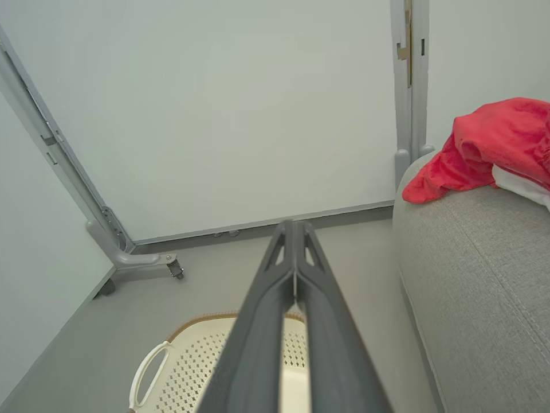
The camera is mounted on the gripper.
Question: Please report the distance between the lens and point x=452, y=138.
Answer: Approximately 379 millimeters

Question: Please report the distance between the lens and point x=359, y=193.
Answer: Approximately 845 millimeters

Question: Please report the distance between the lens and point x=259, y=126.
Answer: Approximately 775 millimeters

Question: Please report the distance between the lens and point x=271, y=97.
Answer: Approximately 733 millimeters

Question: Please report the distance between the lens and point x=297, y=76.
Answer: Approximately 699 millimeters

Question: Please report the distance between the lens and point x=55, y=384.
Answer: Approximately 701 millimeters

